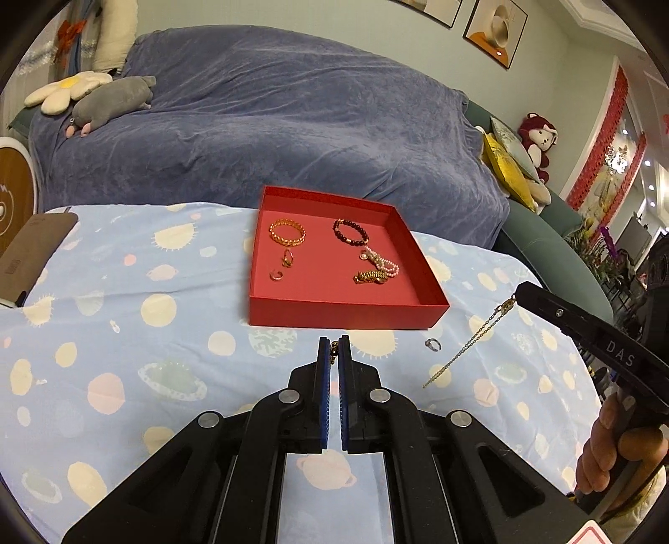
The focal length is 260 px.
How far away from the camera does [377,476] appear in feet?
0.612

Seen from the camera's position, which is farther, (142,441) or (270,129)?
(270,129)

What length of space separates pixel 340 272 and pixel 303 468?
0.261 m

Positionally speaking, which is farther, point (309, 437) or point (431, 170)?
point (431, 170)

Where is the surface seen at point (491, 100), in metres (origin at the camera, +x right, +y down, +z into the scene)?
(1.175, -1.368, 1.334)

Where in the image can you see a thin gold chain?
(468, 343)

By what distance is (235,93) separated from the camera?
2.803 feet

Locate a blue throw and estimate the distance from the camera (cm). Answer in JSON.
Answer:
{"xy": [272, 117], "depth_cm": 88.7}

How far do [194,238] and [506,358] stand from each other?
0.514 metres

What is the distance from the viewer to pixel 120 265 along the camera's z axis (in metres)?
0.256

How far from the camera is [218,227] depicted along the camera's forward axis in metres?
0.363

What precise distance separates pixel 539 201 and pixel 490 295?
1547mm

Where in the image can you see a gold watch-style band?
(370, 277)

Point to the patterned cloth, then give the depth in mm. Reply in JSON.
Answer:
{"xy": [126, 335], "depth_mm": 203}

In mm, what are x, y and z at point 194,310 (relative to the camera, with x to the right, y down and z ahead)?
(-158, 33, 257)

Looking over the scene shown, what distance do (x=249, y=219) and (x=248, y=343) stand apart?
226 millimetres

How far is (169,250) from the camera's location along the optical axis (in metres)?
0.302

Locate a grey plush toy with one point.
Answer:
[113, 101]

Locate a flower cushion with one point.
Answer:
[63, 90]

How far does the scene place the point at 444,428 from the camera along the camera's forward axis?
0.064m

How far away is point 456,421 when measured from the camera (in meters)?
0.064

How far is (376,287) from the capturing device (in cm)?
36.9

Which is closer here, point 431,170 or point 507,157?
point 431,170
